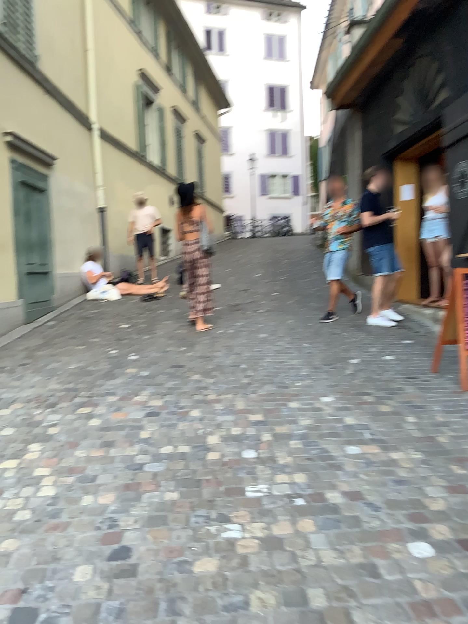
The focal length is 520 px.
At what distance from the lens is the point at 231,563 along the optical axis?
2.05 metres

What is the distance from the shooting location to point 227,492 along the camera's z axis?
2.54 m

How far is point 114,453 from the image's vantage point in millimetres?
2937

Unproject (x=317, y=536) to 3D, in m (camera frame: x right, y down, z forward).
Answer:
(0.35, 0.95, 2.20)

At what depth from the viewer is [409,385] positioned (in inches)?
158

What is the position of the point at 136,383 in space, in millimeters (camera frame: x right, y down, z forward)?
(-776, 569, 4143)

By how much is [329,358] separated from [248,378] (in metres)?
0.92

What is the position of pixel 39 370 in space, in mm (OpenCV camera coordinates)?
(-1669, 507, 4449)

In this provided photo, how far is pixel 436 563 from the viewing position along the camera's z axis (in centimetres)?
202

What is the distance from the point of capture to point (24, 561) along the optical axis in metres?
2.07

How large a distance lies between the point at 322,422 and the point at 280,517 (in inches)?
42.9

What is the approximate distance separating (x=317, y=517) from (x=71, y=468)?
132 cm

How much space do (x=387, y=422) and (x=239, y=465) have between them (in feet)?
3.60

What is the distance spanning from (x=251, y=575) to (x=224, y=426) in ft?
4.47

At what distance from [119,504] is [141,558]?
1.34ft

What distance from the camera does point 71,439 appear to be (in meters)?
3.12

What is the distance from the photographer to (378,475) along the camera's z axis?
2667 millimetres

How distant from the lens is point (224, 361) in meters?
4.77
